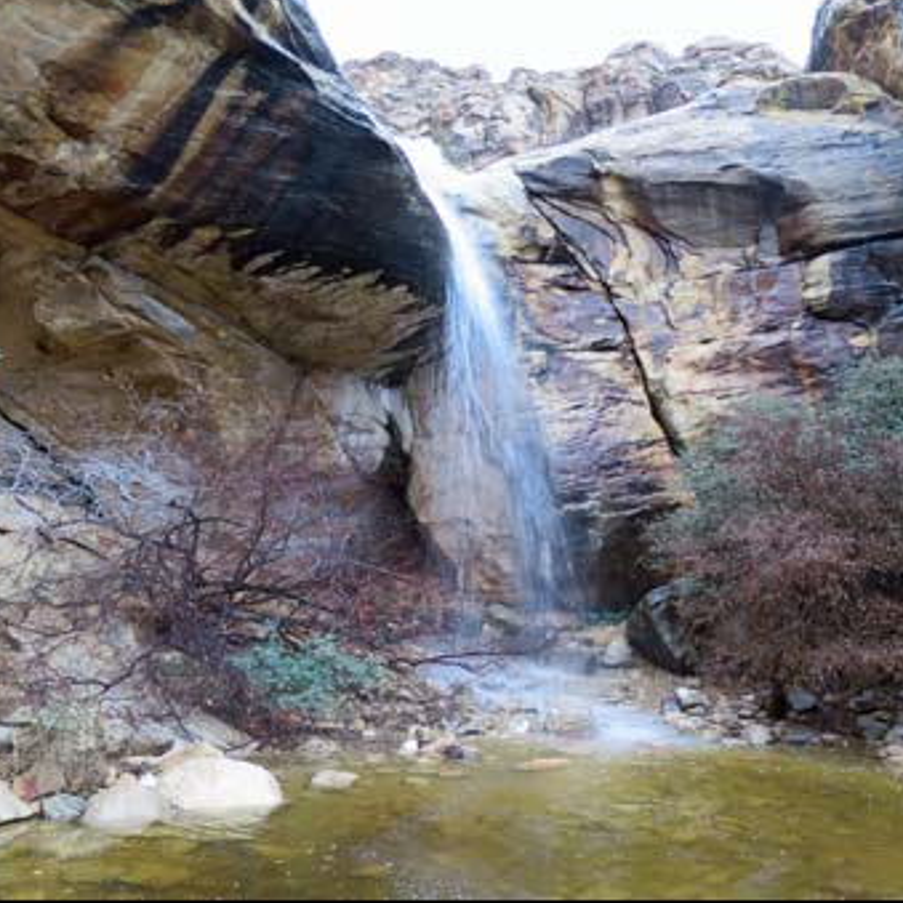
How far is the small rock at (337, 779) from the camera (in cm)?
558.6
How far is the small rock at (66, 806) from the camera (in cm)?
478.1
